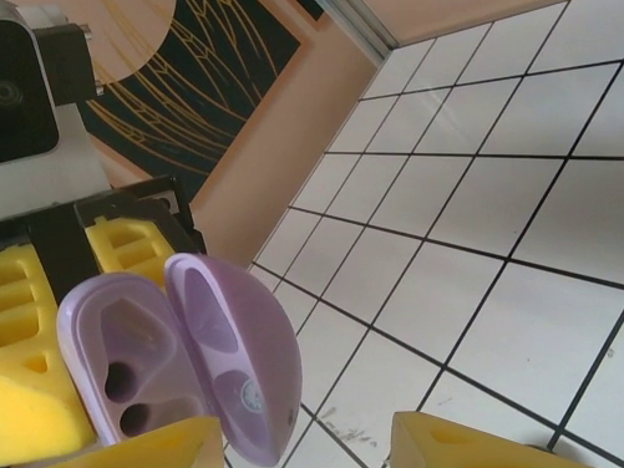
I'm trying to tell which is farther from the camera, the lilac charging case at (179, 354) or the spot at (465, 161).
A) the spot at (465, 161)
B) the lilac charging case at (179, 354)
A
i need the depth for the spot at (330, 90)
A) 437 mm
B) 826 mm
B
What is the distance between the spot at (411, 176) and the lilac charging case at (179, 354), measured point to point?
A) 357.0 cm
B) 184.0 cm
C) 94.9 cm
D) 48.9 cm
D
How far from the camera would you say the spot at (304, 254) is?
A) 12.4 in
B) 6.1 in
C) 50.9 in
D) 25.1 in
D
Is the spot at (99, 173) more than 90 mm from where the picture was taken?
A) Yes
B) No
A
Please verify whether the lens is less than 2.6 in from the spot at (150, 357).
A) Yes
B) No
B
